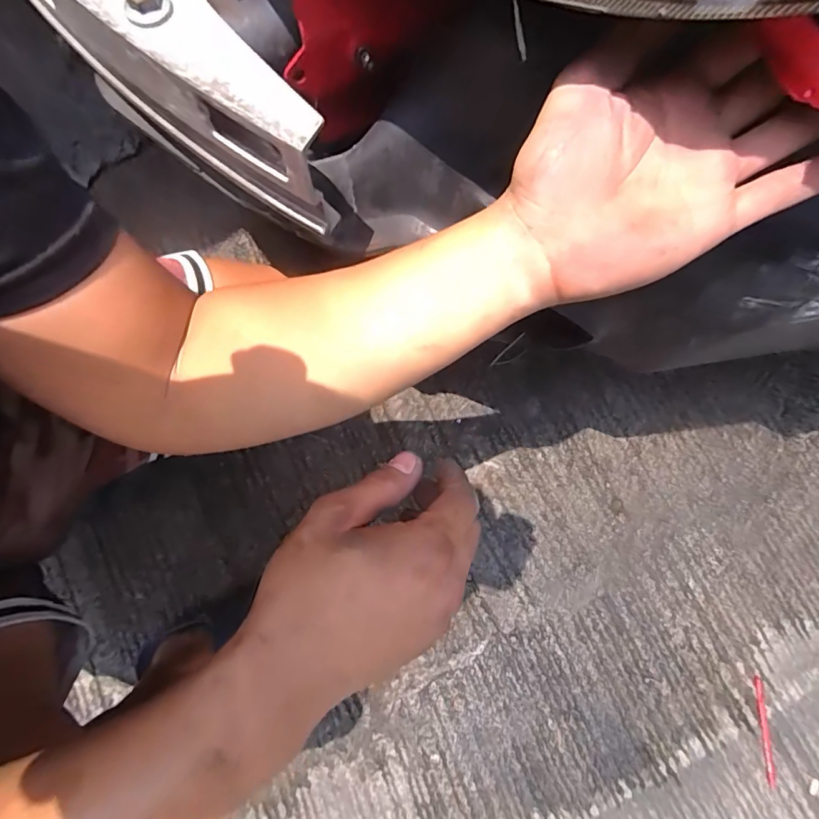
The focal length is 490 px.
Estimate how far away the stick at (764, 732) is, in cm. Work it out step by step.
Edge pixels: (756, 674), (772, 789)
True span ~ 14.5 cm
Span in pixels = sqrt((772 - 756)**2 + (789 - 674)**2) = 116 px
Distance from the camera = focal length * true span / span in pixels = 490 * 14.5 / 116 = 61.2 cm
